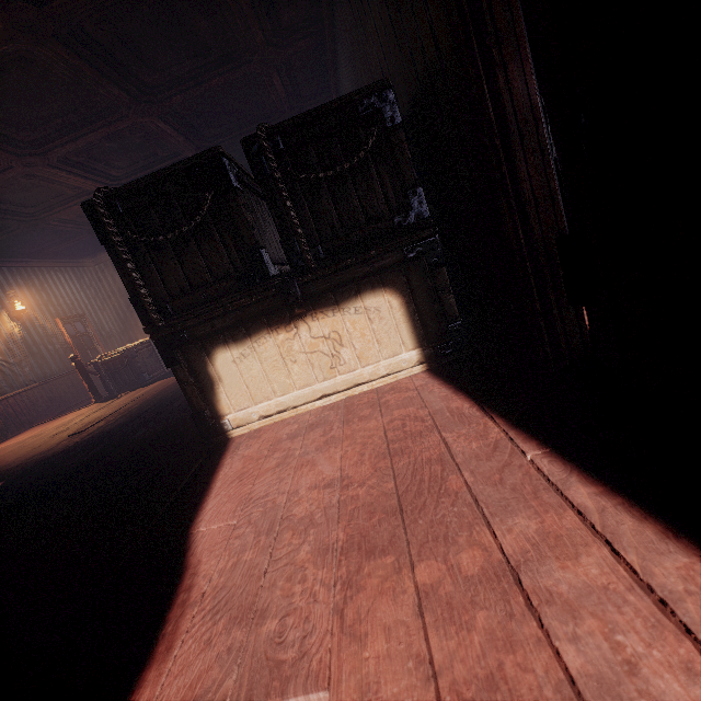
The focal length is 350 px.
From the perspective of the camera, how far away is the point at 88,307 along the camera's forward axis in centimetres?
1080

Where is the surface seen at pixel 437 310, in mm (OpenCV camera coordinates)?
(590, -271, 2375)

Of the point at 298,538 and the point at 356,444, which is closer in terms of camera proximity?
the point at 298,538

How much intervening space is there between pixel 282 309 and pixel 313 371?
1.60ft

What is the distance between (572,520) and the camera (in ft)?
3.15

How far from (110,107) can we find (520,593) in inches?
263

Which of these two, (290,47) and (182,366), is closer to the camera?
(182,366)

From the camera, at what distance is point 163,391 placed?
19.4 ft

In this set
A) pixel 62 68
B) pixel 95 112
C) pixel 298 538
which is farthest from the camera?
pixel 95 112

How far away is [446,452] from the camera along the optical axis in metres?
1.46

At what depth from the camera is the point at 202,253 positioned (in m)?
2.31

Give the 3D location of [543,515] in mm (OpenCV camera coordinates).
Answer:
(556, 474, 1008)

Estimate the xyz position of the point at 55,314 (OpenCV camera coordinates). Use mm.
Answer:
(-8067, -973, 9578)

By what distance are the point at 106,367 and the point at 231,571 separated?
328 inches

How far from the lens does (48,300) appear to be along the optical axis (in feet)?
31.3

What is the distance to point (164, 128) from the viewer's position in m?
5.75

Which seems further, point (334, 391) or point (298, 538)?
point (334, 391)

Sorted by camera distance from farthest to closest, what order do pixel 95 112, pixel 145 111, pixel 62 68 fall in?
pixel 145 111
pixel 95 112
pixel 62 68

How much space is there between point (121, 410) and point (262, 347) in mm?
4567

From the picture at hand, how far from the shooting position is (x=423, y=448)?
1.55 meters

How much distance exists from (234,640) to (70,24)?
5.29 m

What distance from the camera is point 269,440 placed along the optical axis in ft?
7.38

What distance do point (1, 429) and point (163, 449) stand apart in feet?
24.0
